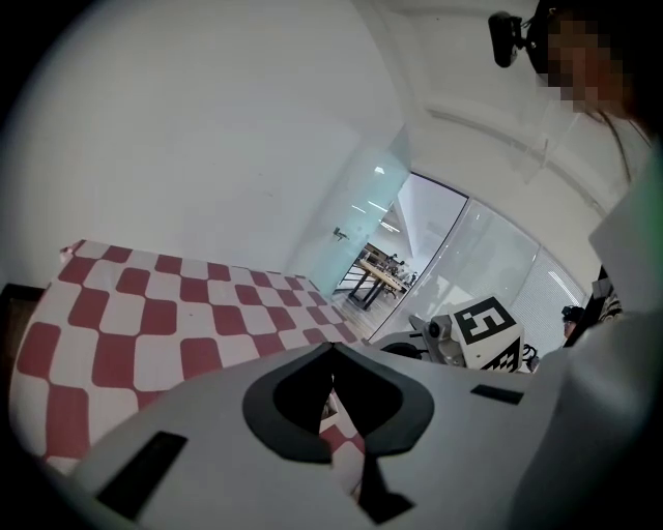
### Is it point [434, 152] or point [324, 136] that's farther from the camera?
point [434, 152]

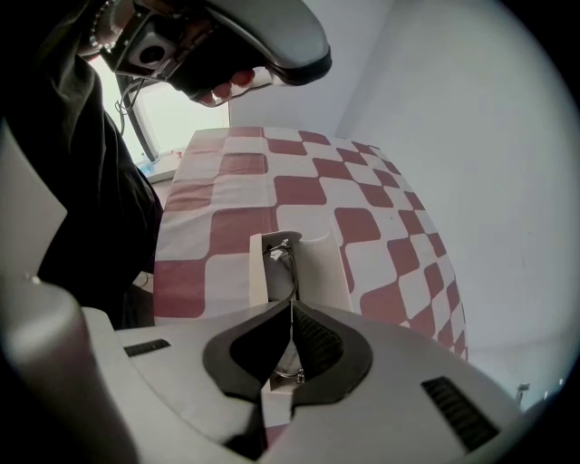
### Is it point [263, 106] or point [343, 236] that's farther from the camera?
point [263, 106]

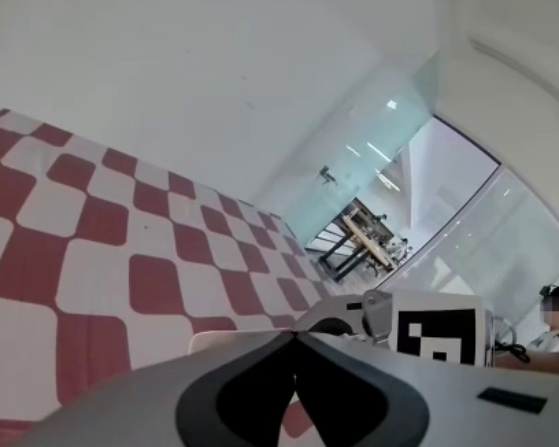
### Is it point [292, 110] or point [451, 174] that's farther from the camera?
point [451, 174]

